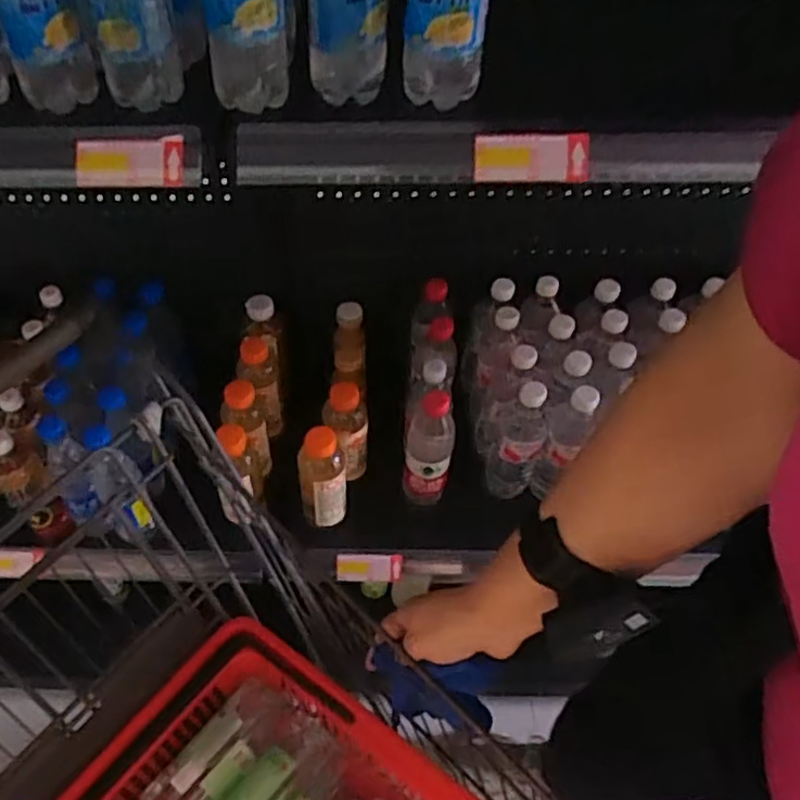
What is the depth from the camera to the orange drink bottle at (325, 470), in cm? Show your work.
Edge pixels: (318, 425), (327, 528)
Physical size across the line of sight ≈ 14.2 cm
Size in pixels = √((327 - 318)² + (528 - 425)²) = 103 px
Focal length ≈ 710 px
Distance = focal length × physical size / size in pixels = 710 × 14.2 / 103 = 97.9 cm
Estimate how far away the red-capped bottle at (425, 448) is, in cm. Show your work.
Edge pixels: (436, 388), (421, 506)
Physical size across the line of sight ≈ 16.7 cm
Size in pixels = √((436 - 421)² + (506 - 388)²) = 119 px
Distance = focal length × physical size / size in pixels = 710 × 16.7 / 119 = 99.6 cm
